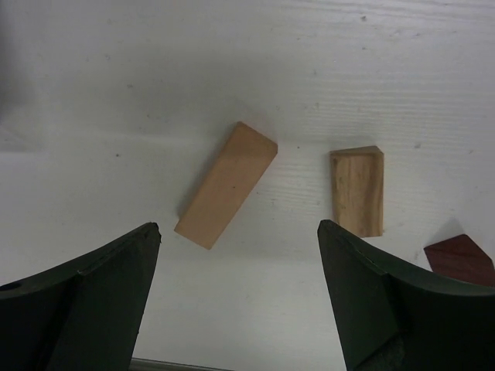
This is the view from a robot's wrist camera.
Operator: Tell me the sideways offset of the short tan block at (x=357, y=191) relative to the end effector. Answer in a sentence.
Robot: The lateral offset of the short tan block at (x=357, y=191) from the gripper fingertips is 0.07m to the right.
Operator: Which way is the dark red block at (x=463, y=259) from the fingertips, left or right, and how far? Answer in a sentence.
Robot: The left-right offset of the dark red block at (x=463, y=259) with respect to the end effector is 0.15m to the right.
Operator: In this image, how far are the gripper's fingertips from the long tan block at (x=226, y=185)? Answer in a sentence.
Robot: Right now, the long tan block at (x=226, y=185) is 0.05m from the gripper tips.
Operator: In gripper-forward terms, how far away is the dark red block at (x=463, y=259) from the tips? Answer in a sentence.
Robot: The forward distance from the fingertips along the gripper's pointing direction to the dark red block at (x=463, y=259) is 0.01m.
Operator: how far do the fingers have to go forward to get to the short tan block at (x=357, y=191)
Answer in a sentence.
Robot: Moving straight along its axis, the tool tip reaches the level of the short tan block at (x=357, y=191) after 0.04m.
